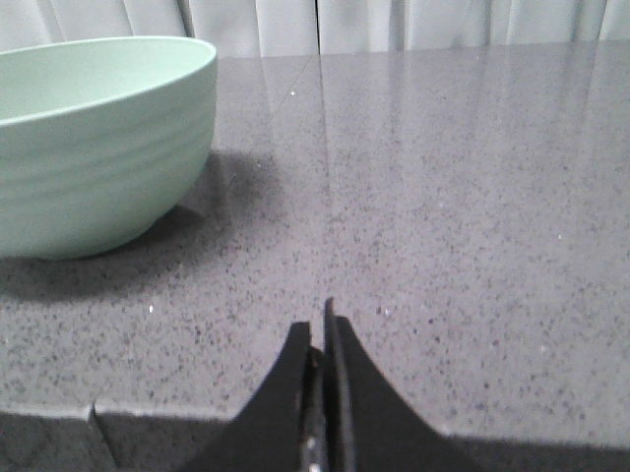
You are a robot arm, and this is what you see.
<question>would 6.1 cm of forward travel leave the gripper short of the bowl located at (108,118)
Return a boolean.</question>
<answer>True</answer>
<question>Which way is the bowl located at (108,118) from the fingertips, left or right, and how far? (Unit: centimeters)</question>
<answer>9.2 cm left.</answer>
